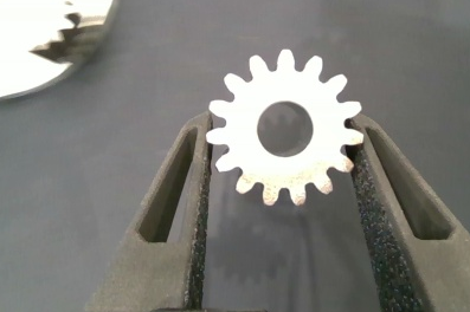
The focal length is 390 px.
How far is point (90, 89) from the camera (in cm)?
21.5
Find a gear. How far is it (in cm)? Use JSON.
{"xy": [285, 170], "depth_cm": 10.2}
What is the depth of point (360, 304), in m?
0.19
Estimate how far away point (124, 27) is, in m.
0.21
